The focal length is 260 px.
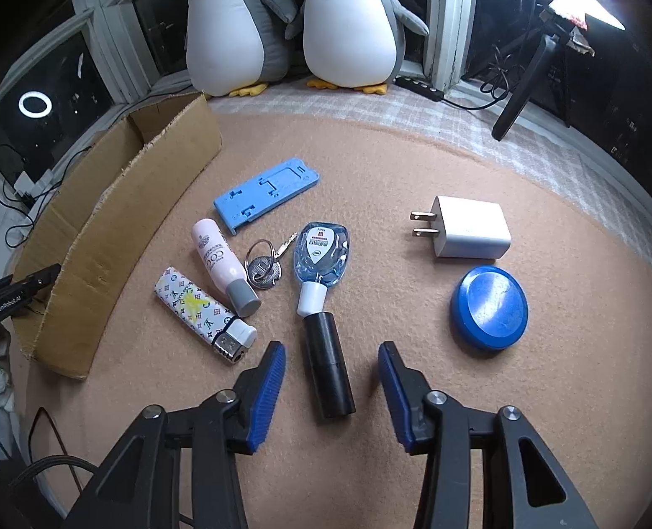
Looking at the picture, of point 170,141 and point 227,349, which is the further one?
point 170,141

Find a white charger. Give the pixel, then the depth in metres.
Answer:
[467, 233], 0.130 metres

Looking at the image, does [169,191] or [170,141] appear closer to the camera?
[170,141]

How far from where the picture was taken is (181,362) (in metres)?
0.130

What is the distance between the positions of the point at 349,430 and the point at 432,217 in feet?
0.428

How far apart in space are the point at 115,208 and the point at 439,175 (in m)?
0.240

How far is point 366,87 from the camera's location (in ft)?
0.861

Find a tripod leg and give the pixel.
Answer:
(522, 90)

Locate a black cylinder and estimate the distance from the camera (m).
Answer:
(329, 367), 0.112 m

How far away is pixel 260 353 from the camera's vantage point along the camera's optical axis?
13.0 centimetres

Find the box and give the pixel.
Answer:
(99, 241)

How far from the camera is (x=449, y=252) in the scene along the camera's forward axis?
140mm

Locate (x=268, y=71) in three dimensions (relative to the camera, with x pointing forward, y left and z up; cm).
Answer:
(27.5, 7.9, 26.5)

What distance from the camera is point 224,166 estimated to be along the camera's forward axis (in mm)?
210

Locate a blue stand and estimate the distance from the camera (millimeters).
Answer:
(267,191), 179 millimeters

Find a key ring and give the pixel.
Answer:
(264, 266)

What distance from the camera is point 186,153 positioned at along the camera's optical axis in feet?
0.586

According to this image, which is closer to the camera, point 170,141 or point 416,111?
point 170,141

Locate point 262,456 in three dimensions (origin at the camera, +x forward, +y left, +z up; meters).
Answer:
(0.103, 0.033, -0.098)

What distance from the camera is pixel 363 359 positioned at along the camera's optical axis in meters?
0.125

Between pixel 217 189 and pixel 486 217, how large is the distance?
20.0 centimetres

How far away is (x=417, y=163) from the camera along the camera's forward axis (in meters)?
0.191

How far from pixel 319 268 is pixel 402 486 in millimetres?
125
